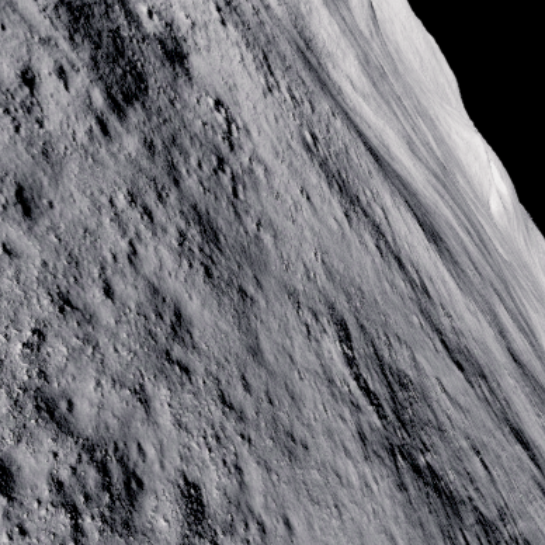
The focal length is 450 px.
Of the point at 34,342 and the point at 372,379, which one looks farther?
the point at 372,379

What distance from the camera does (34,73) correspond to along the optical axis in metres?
11.9

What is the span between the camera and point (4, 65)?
11244mm

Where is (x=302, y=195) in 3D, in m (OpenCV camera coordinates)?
(1.63, -3.91, 22.58)

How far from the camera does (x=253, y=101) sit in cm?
2396

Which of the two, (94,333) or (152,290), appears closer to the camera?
(94,333)

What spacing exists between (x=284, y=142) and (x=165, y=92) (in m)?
9.08

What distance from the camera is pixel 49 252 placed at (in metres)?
9.40

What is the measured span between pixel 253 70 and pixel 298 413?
70.2 feet

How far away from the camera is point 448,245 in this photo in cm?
5827

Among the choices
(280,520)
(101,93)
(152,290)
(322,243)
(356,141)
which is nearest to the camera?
(280,520)

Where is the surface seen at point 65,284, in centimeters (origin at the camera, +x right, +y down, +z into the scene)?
(-398, 21, 927)

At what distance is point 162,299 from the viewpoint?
36.6 feet

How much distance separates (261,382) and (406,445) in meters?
7.54

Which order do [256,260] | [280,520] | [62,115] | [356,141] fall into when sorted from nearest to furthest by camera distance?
[280,520] < [62,115] < [256,260] < [356,141]

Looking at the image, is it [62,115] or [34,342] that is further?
[62,115]

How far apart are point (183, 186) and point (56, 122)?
156 inches

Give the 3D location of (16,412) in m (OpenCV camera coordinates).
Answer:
(-3.84, 2.11, 7.36)

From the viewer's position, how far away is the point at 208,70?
21174 millimetres

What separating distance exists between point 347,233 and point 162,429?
18.1 metres

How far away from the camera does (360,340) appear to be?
18.8 metres

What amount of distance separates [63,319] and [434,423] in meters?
16.8

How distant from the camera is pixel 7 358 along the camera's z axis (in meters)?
7.70
